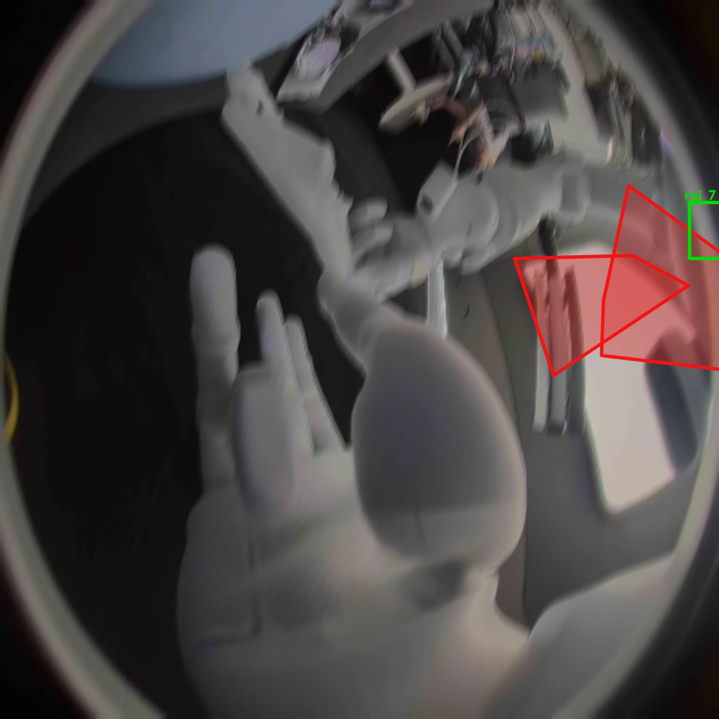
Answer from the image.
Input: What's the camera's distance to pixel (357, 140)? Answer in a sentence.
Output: From the lens, pixel (357, 140) is about 137 cm away.
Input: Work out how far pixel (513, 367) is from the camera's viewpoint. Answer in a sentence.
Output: From the lens, pixel (513, 367) is about 137 cm away.
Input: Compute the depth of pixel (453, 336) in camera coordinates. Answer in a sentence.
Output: The camera depth at pixel (453, 336) is 188 cm.
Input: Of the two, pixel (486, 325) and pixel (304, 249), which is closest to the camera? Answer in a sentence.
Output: Pixel (486, 325) and pixel (304, 249) differ in depth, and the closer of them is pixel (304, 249).
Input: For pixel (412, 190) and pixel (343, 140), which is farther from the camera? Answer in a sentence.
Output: Between pixel (412, 190) and pixel (343, 140), the greater distance from the camera belongs to pixel (412, 190).
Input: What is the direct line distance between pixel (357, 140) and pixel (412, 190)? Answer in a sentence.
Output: The estimated distance from pixel (412, 190) to pixel (357, 140) is 101 cm.
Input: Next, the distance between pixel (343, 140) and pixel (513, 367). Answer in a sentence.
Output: The 3D distance between pixel (343, 140) and pixel (513, 367) comes to 194 cm.
